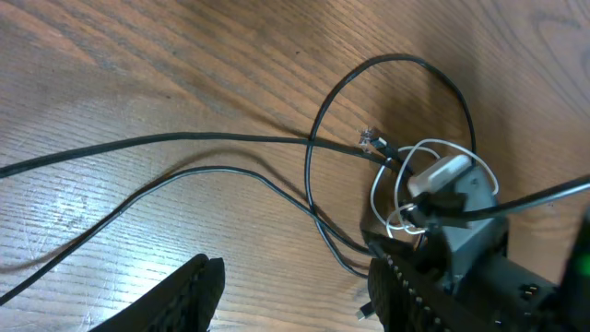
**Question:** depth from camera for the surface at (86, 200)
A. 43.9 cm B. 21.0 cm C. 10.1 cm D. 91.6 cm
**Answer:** B

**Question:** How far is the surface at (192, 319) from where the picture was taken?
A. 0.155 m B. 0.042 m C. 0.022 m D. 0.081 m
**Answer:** D

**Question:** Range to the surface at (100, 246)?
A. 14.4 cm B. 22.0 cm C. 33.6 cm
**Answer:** B

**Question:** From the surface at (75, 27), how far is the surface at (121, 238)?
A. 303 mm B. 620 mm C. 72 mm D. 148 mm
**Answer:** D

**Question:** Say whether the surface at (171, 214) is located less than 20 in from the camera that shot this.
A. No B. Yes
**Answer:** B

